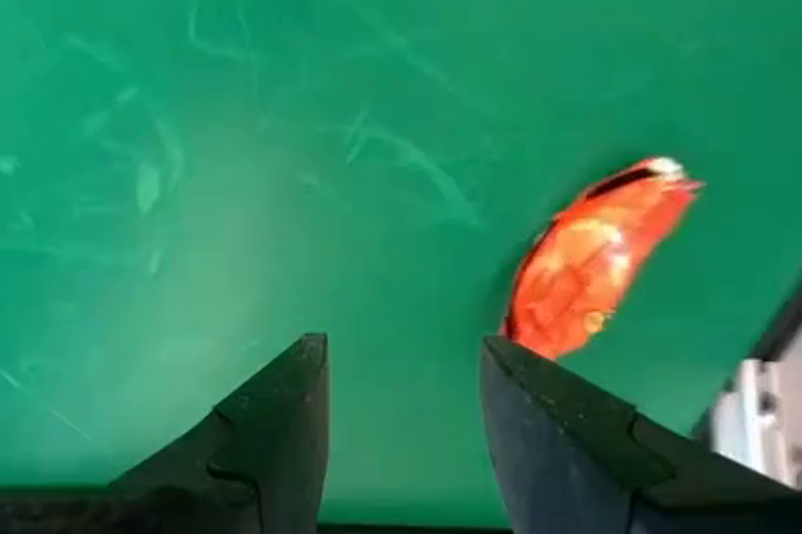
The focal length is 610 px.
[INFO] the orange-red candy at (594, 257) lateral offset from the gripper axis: 6.4 centimetres right
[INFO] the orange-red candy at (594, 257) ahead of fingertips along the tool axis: 7.9 centimetres
